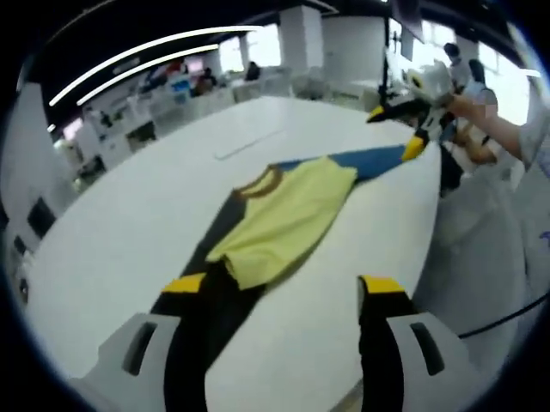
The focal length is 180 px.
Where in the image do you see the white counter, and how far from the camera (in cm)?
[129, 232], 33.0 cm

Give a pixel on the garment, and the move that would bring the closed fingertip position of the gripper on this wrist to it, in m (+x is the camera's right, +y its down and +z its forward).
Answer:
(279,210), offset (-0.001, -0.033, 0.221)

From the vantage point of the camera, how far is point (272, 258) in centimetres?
26.0

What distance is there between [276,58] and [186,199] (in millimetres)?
5186

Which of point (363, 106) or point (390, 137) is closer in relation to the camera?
point (390, 137)

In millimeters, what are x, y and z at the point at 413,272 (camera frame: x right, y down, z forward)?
(214, 115, 223)

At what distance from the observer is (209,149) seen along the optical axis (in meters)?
0.59

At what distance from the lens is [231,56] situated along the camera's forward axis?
4.24 m

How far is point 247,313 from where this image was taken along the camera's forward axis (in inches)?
8.35

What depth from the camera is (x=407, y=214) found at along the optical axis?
31.1cm

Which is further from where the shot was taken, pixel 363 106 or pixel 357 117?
pixel 363 106

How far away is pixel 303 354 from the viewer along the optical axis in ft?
0.54

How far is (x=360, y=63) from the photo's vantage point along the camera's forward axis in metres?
3.24

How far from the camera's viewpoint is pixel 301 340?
0.18 m

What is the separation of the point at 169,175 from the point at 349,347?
607mm

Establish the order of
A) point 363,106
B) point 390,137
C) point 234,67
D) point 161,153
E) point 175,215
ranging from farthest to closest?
point 234,67
point 363,106
point 161,153
point 390,137
point 175,215

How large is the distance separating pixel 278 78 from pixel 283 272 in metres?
2.80

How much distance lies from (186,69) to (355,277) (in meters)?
5.59

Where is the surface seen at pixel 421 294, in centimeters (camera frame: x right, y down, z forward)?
(21.6, 14.5, 19.2)
